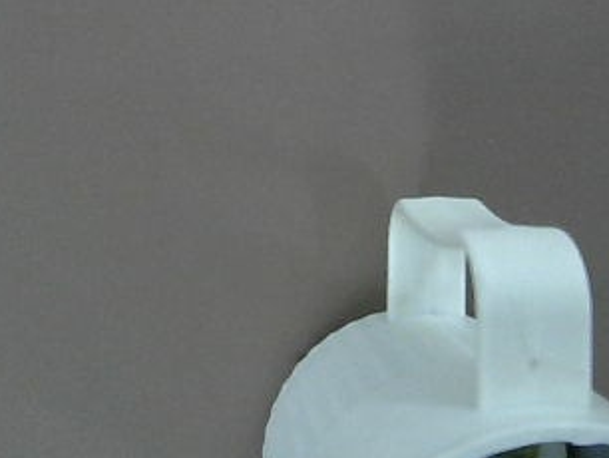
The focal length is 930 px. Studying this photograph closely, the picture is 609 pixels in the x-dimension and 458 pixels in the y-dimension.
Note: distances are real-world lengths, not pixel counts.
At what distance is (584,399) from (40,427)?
0.437ft

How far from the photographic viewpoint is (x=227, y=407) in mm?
241

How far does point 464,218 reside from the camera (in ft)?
0.742

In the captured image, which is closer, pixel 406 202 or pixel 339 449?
pixel 339 449

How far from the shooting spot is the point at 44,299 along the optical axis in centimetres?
23.3

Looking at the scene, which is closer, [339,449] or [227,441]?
[339,449]

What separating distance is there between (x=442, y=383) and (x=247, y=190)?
0.248 feet

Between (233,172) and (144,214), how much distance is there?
25mm

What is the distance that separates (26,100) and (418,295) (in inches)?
4.28

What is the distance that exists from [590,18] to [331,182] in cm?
8.1

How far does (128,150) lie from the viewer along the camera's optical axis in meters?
0.233

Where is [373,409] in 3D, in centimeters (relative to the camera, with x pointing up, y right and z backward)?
(-3.6, 1.4, -19.2)

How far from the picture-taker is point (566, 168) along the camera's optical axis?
0.248 meters

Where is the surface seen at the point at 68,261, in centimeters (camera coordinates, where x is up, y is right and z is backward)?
(-0.8, -6.0, -23.3)

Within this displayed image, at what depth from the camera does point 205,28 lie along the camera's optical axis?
0.765 ft

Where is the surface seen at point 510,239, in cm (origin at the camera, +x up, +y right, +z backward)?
(-0.2, 3.9, -17.9)

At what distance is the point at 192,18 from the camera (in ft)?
0.763

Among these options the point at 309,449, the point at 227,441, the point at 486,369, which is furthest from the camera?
the point at 227,441

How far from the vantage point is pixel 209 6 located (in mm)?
233

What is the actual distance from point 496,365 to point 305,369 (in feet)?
0.229

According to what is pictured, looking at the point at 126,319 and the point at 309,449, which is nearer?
the point at 309,449

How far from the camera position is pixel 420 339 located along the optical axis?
0.214m

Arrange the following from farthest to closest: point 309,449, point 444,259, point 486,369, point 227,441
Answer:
point 227,441, point 444,259, point 309,449, point 486,369
